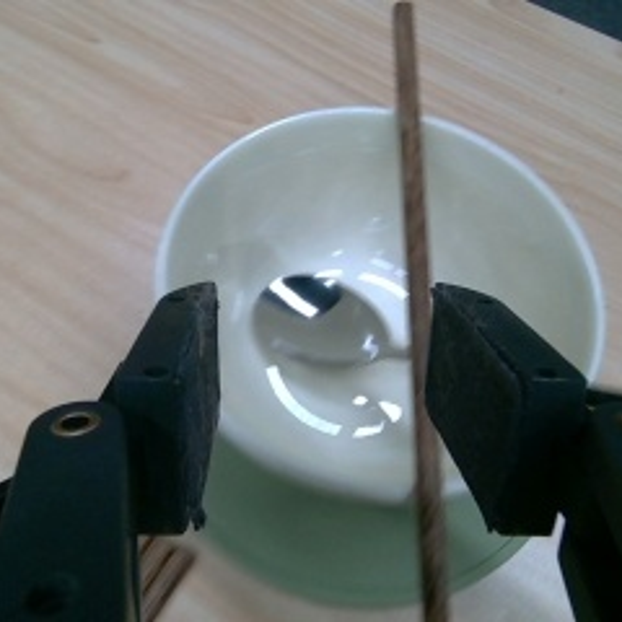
Measured across, the metal spoon at (x=314, y=322) comes to forty-four millimetres.
The camera is separated from the metal spoon at (x=314, y=322) by one hundred ninety-seven millimetres.
